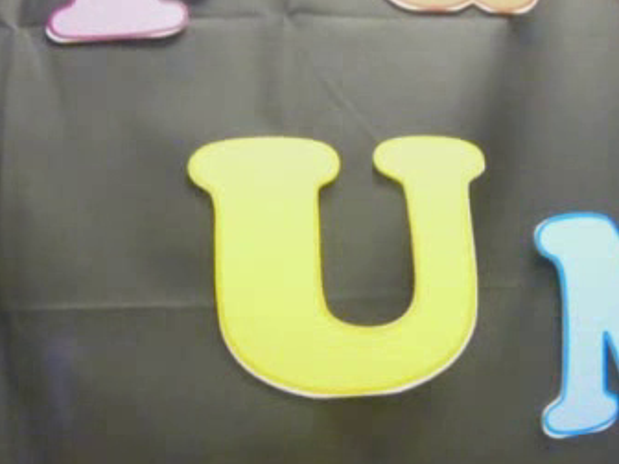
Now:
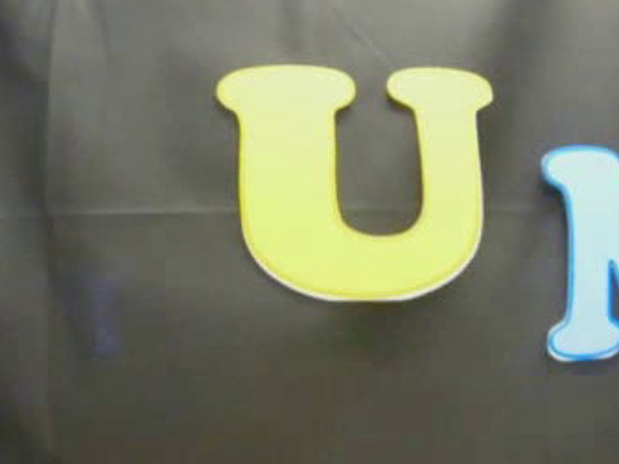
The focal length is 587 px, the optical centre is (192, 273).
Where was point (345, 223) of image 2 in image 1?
[331, 314]
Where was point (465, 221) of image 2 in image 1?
[459, 306]
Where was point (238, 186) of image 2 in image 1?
[214, 276]
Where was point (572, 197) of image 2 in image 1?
[565, 269]
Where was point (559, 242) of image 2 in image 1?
[553, 316]
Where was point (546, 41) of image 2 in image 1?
[534, 98]
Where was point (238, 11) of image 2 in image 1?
[210, 75]
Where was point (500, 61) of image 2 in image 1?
[488, 123]
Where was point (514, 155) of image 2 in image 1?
[505, 225]
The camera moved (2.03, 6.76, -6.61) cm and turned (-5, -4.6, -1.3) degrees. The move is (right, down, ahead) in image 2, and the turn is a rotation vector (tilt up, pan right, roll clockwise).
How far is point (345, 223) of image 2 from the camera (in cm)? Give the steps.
Match in image 1: (331, 314)
Lens distortion: too large to triangulate
Estimated depth ~ 73.6 cm
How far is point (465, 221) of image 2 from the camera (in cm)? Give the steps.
Match in image 1: (459, 306)
Lens distortion: too large to triangulate
Estimated depth ~ 70.6 cm
